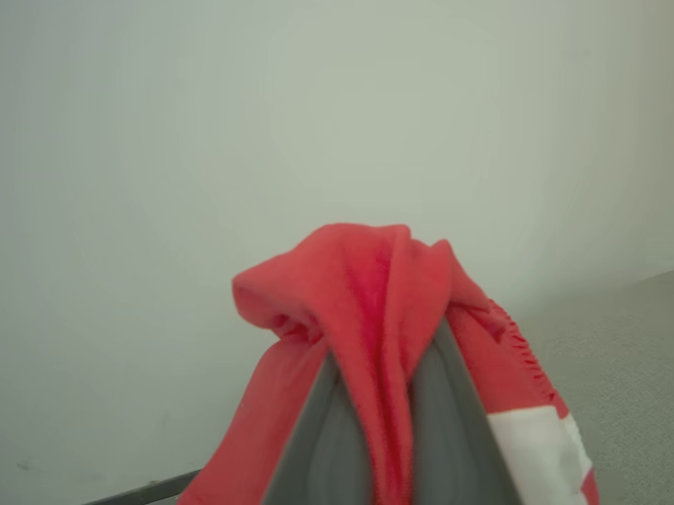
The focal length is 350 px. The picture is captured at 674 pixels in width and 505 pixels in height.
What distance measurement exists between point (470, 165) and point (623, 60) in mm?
369

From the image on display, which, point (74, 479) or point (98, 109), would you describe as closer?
point (98, 109)

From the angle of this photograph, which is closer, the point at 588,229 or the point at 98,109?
the point at 98,109

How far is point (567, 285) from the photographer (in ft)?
2.628

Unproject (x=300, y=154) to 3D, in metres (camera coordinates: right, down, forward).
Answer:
(-0.062, -0.174, 0.641)

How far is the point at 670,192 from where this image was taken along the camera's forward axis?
0.767m

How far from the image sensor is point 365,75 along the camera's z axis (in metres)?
0.618

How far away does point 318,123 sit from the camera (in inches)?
24.78

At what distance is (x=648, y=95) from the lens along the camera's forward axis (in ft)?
2.206

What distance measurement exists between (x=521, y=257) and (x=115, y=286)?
0.828 meters

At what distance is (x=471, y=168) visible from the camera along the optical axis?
691 mm

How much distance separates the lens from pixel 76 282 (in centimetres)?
64.5

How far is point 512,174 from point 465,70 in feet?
0.746

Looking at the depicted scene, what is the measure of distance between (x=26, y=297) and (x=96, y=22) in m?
0.462

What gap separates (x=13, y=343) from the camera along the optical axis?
654mm

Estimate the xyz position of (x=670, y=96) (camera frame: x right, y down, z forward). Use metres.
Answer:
(0.720, -0.344, 0.676)
